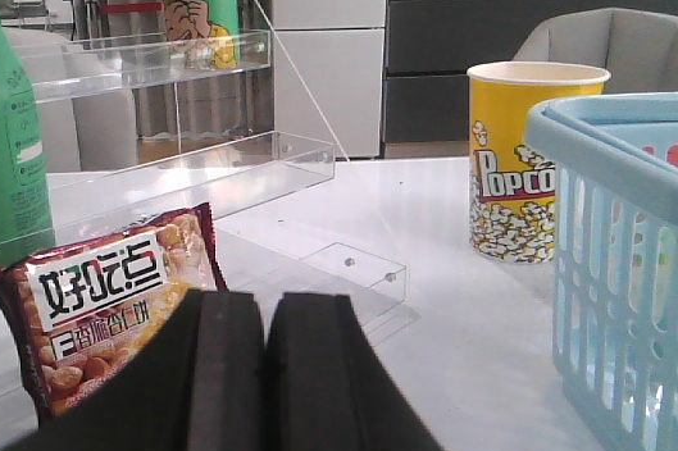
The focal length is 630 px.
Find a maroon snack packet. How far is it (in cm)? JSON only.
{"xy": [83, 305], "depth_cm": 34.5}
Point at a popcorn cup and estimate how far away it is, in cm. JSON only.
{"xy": [512, 177], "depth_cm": 57.4}
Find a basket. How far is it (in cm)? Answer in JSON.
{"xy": [610, 145], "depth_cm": 30.5}
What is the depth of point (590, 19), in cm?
162.7
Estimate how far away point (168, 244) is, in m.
0.38
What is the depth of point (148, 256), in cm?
37.3
